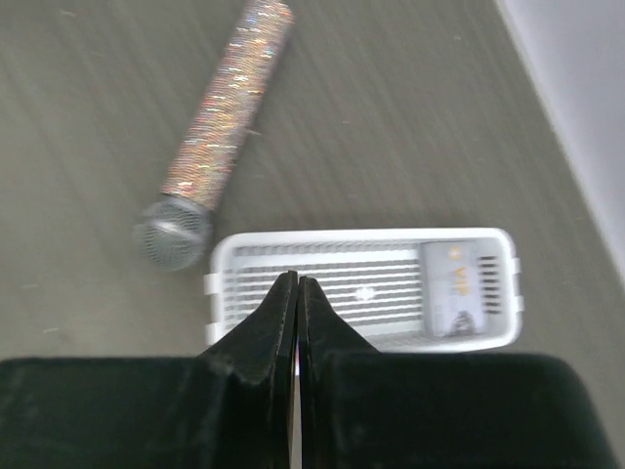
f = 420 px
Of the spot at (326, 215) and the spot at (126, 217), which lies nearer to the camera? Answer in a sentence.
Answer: The nearer one is the spot at (126, 217).
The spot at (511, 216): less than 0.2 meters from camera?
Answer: No
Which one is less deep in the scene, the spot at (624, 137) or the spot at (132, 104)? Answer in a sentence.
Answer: The closer one is the spot at (132, 104).
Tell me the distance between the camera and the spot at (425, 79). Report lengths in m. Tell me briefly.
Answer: Approximately 0.427 meters.
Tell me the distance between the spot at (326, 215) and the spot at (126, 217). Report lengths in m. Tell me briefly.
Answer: Estimated: 0.165 meters.
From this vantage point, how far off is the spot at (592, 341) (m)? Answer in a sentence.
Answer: I'd estimate 0.471 meters.
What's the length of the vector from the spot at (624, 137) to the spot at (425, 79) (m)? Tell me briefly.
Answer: 0.218 meters
